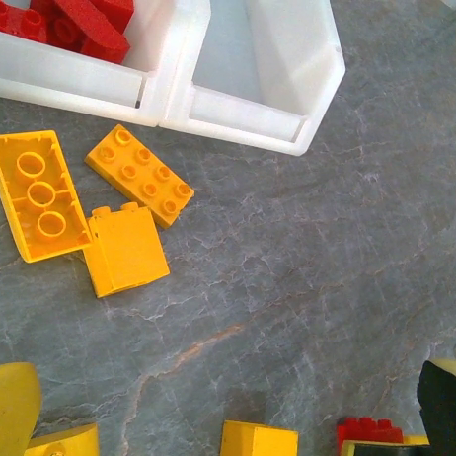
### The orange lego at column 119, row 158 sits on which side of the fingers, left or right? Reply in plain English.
The orange lego at column 119, row 158? left.

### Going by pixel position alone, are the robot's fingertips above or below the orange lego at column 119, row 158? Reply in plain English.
In the photo, the robot's fingertips are below the orange lego at column 119, row 158.

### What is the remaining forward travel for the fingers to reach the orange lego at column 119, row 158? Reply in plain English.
Approx. 160 millimetres.

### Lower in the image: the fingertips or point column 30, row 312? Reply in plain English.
In the image, the fingertips appear lower than point column 30, row 312.

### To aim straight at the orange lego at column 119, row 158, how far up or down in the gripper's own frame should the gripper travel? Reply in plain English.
You need 13 millimetres up.

